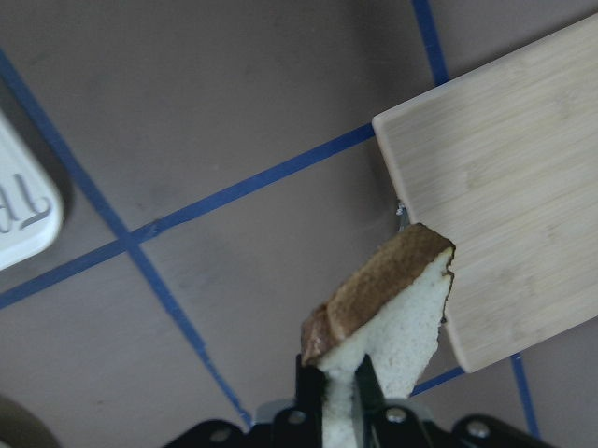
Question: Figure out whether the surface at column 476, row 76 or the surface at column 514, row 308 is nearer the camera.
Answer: surface at column 476, row 76

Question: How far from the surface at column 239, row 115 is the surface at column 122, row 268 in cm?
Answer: 13.4

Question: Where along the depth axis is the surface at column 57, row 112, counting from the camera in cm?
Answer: 25.6

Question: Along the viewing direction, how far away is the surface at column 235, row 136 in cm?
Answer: 27.8

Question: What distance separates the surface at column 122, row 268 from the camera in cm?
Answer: 30.0

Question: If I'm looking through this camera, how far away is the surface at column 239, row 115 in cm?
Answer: 27.3

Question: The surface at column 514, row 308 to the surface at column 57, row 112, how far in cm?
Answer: 35.9

